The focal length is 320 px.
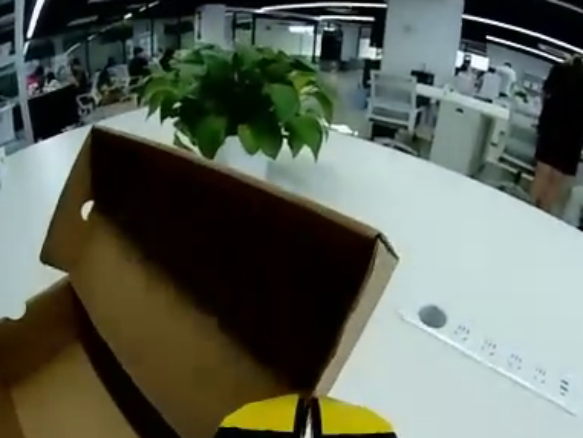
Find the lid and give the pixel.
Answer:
[230,258]

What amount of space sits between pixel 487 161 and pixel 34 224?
3.335 metres

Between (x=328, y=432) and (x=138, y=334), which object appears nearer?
(x=328, y=432)

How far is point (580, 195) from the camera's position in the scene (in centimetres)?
178.6

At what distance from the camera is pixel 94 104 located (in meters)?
4.424

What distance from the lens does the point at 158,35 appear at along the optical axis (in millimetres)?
5326

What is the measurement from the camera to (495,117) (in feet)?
8.235

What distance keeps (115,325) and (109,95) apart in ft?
18.632

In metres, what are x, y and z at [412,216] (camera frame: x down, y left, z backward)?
(-0.007, -0.237, -0.605)

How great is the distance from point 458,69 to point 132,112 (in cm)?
519.7

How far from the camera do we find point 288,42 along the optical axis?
566.1 centimetres

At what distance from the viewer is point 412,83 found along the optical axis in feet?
9.104

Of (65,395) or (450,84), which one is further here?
(450,84)

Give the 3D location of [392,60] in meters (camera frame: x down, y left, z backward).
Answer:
(-2.683, -1.644, -4.774)

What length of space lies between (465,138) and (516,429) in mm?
2889

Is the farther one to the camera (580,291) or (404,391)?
(580,291)

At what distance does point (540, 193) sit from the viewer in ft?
6.733

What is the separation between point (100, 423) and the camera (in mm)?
228
